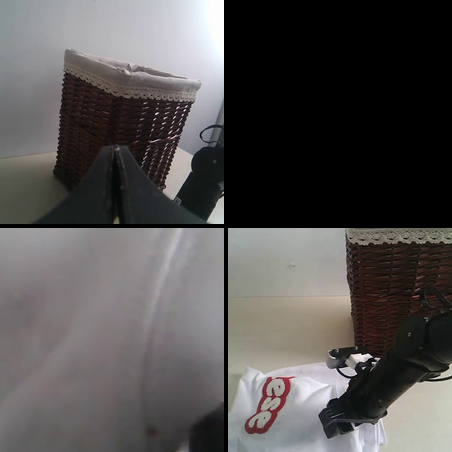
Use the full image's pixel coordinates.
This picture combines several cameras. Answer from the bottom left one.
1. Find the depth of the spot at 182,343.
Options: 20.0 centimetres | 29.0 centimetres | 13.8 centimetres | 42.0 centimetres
13.8 centimetres
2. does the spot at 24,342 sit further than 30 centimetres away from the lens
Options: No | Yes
No
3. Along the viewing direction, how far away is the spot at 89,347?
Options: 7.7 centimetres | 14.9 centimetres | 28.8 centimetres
14.9 centimetres
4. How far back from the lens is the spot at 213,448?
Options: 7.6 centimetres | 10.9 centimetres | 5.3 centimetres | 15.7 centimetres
10.9 centimetres
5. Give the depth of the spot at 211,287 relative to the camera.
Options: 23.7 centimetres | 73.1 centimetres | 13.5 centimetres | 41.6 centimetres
13.5 centimetres
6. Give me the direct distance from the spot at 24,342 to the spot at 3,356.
0.8 centimetres
